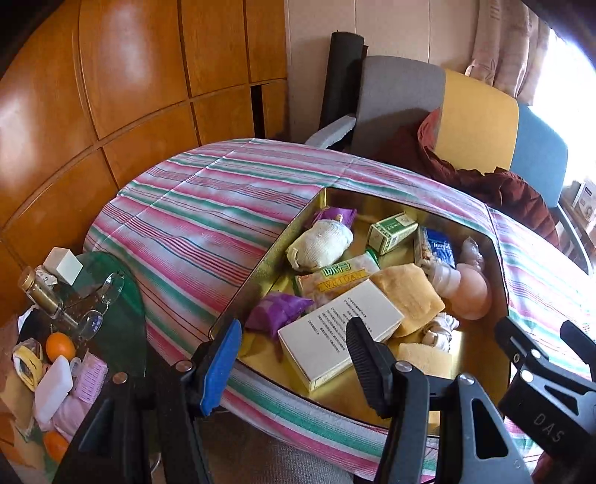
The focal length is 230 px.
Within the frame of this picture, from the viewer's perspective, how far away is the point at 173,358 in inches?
8.42

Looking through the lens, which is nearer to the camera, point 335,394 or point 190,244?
point 335,394

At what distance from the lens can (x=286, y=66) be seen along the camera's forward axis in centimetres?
99.0

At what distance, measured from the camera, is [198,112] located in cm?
68.5

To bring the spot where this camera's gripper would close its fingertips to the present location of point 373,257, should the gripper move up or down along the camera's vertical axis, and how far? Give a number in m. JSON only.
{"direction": "up", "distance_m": 0.038}

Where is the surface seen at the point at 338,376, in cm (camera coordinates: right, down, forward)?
(4.3, 11.0, 19.3)

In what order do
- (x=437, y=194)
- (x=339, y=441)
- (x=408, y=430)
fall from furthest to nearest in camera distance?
(x=437, y=194) → (x=339, y=441) → (x=408, y=430)

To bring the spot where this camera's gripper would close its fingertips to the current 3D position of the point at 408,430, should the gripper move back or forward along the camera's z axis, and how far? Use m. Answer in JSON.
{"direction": "back", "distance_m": 0.088}

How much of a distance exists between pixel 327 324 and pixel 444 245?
0.205 m

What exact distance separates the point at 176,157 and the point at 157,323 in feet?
1.803

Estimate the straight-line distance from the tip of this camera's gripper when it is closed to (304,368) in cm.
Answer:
4.7

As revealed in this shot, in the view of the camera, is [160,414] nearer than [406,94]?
Yes

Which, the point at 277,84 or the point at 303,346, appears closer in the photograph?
the point at 303,346

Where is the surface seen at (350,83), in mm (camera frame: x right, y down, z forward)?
(270, -828, 814)

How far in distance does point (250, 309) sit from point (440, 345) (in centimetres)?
18.9

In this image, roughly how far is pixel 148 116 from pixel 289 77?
948 millimetres

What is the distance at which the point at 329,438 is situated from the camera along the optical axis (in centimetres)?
15.4

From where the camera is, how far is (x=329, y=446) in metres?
0.148

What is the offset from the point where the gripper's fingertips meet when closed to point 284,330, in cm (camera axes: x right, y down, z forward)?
(-0.7, 2.0, 4.0)

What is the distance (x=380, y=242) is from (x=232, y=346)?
8.96 inches

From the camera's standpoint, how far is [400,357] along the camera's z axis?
161 mm

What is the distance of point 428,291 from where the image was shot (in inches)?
7.65

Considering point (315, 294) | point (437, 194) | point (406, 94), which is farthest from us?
point (406, 94)

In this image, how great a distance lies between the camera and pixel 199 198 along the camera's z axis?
0.409 metres

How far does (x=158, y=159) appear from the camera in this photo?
625mm

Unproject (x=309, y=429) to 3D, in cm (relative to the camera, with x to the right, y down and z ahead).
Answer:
(1.5, 14.9, 16.1)

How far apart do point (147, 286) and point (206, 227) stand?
133 mm
